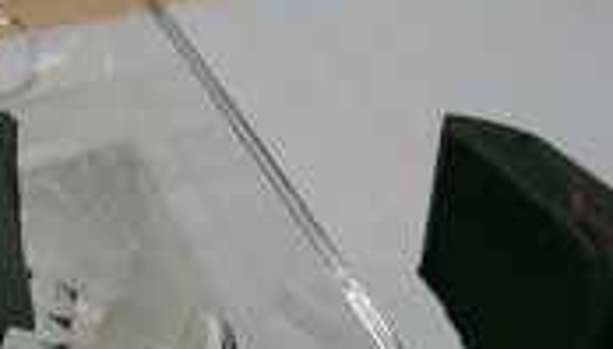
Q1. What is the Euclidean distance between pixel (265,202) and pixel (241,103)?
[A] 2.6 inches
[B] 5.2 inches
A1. [B]

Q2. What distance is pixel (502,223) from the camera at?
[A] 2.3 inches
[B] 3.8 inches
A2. [B]

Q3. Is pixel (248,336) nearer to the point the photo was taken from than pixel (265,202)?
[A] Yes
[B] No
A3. [B]

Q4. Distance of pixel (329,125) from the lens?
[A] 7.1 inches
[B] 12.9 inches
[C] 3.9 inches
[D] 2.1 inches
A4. [B]

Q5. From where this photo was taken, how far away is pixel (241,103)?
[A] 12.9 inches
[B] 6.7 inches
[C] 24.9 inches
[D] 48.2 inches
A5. [A]

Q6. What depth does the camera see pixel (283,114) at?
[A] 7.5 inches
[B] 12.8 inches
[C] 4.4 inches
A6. [B]

